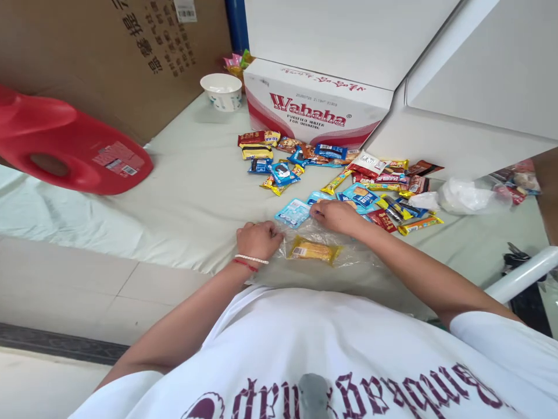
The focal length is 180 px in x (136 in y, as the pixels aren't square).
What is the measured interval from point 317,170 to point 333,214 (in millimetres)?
238

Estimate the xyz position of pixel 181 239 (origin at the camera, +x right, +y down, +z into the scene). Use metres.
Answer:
(-0.214, 0.090, 0.435)

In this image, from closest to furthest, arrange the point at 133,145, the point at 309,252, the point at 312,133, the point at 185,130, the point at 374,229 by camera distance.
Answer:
the point at 374,229, the point at 309,252, the point at 133,145, the point at 312,133, the point at 185,130

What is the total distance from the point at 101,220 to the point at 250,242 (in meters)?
0.360

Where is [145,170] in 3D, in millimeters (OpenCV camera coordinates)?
(-320, -124, 479)

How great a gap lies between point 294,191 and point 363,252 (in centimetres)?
26.3

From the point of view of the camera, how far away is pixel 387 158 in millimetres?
484

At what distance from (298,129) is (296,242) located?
16.11 inches

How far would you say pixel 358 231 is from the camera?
0.321m

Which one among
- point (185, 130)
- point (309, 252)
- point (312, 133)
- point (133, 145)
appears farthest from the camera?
point (185, 130)

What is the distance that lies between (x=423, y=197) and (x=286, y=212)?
35.8 cm

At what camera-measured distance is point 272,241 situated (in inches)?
14.59

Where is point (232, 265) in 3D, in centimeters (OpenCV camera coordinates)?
(-8.0, 13.2, 33.6)

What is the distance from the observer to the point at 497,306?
225mm

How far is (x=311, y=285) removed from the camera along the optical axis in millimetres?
395

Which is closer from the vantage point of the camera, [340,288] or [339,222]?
[339,222]

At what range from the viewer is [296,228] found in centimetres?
44.5

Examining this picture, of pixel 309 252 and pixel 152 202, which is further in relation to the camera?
pixel 152 202

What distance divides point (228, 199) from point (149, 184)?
0.654 feet

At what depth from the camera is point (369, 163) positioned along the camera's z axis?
477 millimetres

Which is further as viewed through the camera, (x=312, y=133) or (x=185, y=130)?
(x=185, y=130)

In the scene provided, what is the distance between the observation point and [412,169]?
491 mm

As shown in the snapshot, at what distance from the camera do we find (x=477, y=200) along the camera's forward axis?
1.528ft
